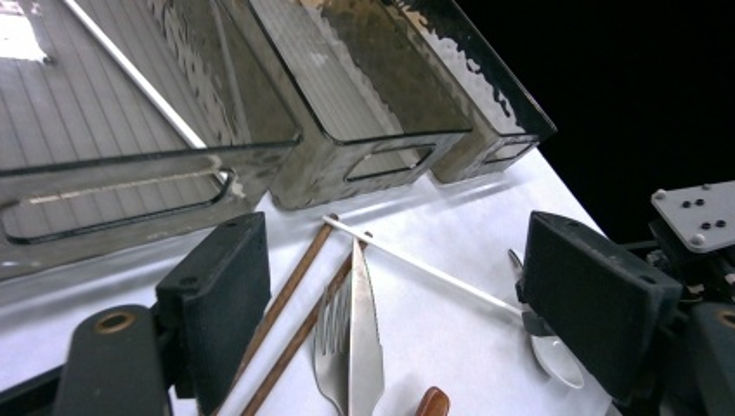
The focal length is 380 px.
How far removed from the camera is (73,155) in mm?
199

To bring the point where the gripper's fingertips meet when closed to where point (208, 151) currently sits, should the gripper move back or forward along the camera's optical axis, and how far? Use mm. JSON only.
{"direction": "forward", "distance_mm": 41}

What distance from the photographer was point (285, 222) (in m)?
0.251

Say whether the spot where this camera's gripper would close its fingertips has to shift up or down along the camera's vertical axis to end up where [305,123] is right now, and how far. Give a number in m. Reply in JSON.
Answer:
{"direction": "up", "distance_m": 0.054}

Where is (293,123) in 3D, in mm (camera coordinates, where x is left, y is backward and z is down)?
(38, -195, -44)

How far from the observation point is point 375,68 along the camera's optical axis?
0.385 metres

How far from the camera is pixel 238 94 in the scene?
0.228 meters

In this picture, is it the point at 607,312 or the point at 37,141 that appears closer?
the point at 607,312

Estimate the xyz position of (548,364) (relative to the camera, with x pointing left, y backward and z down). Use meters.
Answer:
(-0.144, -0.297, 0.124)

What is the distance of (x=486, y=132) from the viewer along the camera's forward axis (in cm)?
32.4

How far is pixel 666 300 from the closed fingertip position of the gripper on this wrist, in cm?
6.5

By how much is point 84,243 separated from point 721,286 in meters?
0.349

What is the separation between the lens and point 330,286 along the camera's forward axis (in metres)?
0.237

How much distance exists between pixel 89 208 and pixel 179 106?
94 millimetres

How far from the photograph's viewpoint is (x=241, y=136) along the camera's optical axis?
236mm

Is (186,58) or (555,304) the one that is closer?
(555,304)

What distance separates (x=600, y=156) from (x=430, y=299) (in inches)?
38.50

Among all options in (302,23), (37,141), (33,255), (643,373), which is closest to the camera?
(643,373)

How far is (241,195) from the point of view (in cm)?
20.4

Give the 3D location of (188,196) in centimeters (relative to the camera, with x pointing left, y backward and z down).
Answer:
(10.7, -22.3, -0.7)

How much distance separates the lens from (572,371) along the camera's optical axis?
313mm

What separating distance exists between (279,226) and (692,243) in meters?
0.257

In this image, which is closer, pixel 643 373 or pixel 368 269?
pixel 643 373

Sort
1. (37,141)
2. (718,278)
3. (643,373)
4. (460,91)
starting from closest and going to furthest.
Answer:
(643,373) → (37,141) → (718,278) → (460,91)

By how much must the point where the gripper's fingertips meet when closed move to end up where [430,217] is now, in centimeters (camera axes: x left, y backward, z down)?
(-4.8, -22.6, 0.1)

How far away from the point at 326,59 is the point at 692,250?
338 millimetres

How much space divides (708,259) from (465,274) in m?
0.158
